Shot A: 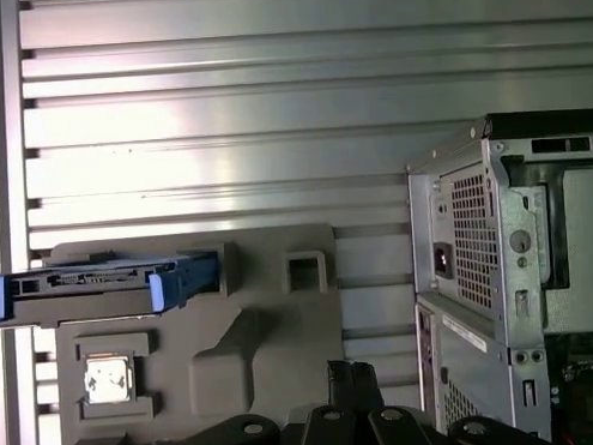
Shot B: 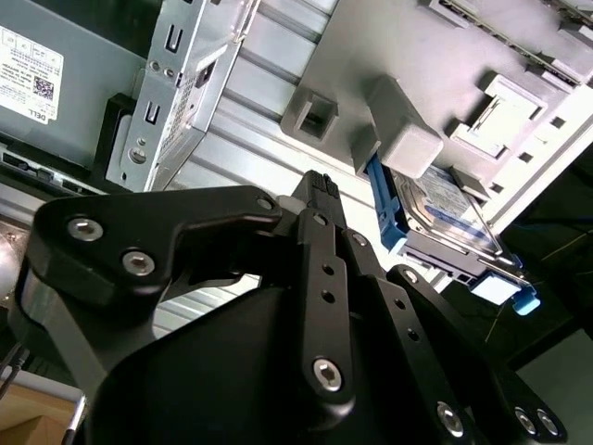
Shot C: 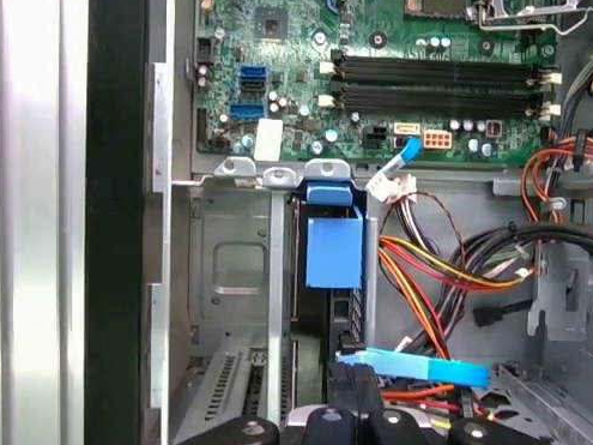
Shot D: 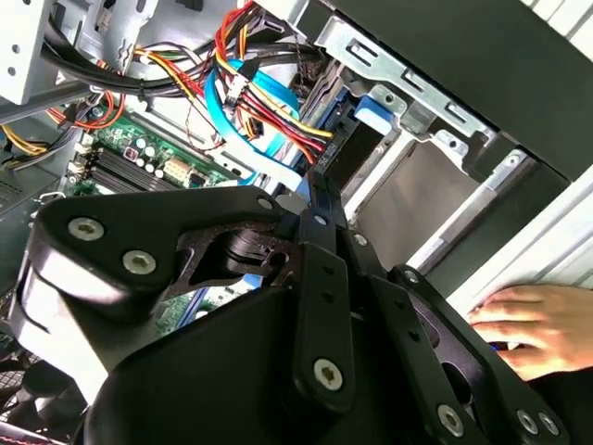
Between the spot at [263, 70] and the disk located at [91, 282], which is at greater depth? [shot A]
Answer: The spot at [263, 70].
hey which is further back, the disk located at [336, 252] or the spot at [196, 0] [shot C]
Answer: The spot at [196, 0].
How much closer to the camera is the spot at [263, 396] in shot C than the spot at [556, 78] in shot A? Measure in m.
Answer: 0.112 m.
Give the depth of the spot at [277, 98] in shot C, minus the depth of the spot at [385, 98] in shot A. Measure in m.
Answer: -0.063 m.
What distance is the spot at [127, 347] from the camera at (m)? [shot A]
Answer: 0.361 m.
